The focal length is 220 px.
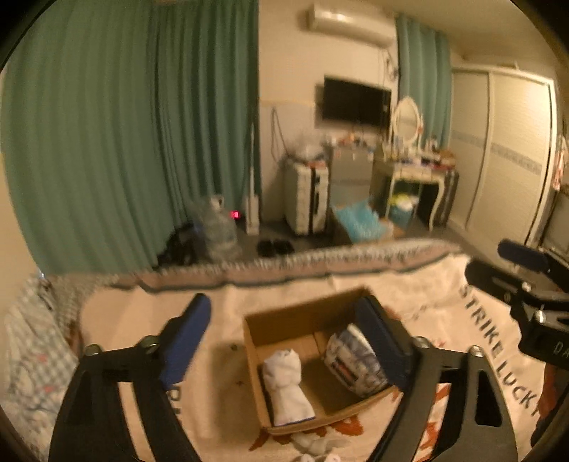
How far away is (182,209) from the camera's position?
201.1 centimetres

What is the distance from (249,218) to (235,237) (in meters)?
0.392

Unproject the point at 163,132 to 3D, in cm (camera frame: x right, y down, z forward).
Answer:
(-103.9, -93.2, 154.5)

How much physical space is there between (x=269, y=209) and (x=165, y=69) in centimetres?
172.6

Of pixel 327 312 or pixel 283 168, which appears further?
pixel 283 168

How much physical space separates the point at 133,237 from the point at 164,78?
1392 millimetres

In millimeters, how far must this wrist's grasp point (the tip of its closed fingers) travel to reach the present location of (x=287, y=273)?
409

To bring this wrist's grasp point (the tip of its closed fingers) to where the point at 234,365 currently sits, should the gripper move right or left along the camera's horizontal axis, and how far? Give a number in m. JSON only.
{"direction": "left", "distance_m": 0.088}

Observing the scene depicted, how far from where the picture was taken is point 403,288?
1.617ft

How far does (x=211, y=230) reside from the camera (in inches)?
62.42

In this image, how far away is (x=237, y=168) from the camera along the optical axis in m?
1.958

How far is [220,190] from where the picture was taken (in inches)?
79.89

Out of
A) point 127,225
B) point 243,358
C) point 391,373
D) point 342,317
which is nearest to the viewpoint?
point 391,373

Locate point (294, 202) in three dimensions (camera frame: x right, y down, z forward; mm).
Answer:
(102, -306, 1790)

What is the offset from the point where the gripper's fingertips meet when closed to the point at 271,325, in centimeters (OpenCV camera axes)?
(-1.8, 11.4, 22.8)

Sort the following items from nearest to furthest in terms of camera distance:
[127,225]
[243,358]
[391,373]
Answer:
[391,373], [243,358], [127,225]

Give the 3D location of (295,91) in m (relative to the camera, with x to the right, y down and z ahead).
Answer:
(0.113, -1.300, 1.621)

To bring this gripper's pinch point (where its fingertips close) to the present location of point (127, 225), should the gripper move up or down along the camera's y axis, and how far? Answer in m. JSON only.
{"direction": "up", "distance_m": 0.121}

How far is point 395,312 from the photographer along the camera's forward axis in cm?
43.7

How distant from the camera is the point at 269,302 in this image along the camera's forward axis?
46.5cm

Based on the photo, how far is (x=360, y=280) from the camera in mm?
523

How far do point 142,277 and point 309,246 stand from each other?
145.6 cm

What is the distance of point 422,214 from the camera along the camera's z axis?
217.3 centimetres

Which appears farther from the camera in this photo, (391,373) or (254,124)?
(254,124)

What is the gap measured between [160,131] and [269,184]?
1148 mm

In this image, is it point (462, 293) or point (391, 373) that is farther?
point (462, 293)

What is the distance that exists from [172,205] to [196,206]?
30.9 cm
